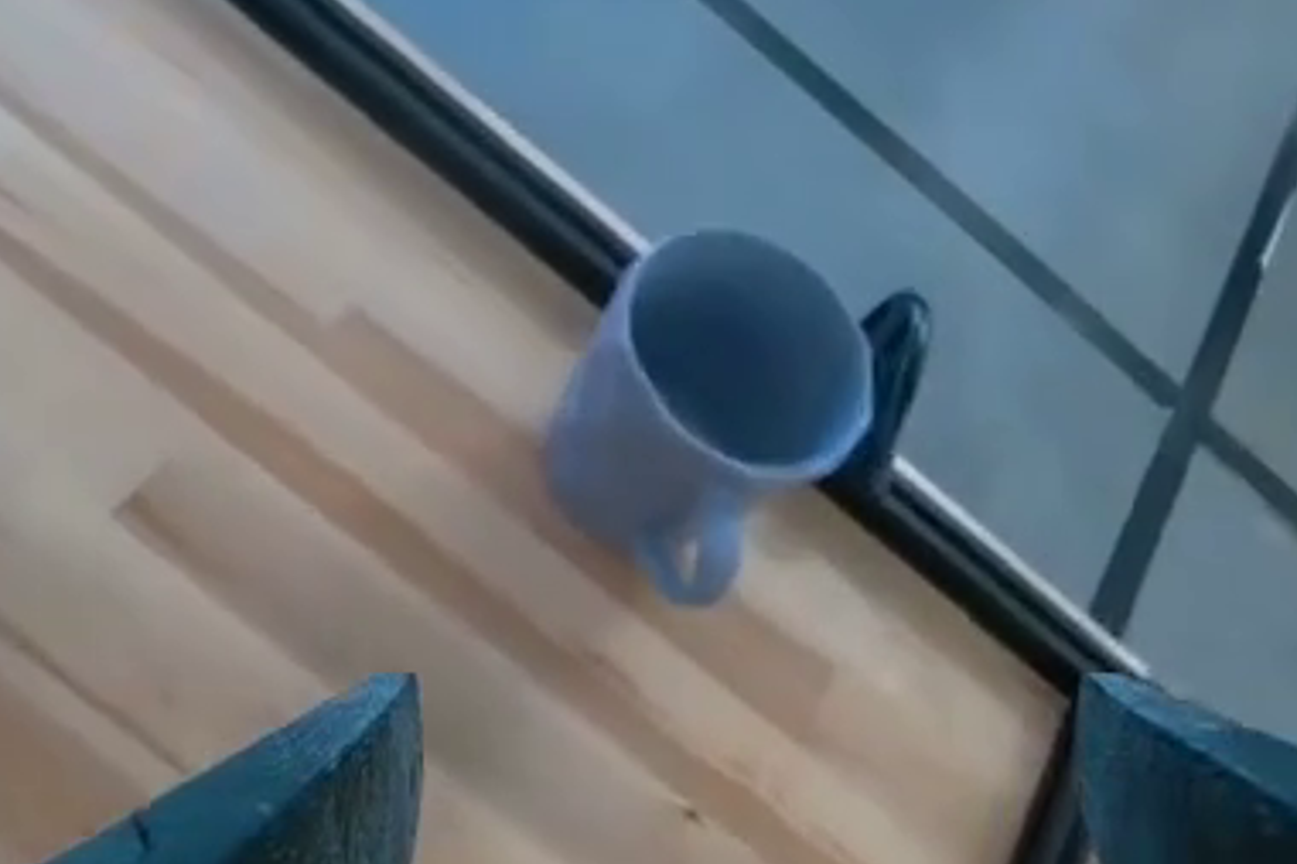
Before I do anything, I need to know how wide the cup at (715,408) is. Report lengths in inches.
3.0
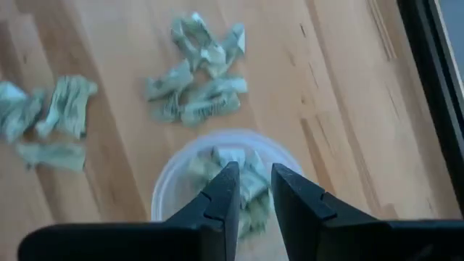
Before I do anything, I need to know how wide the pale green paper packet at (60,155) is. Report lengths in inches.
0.8
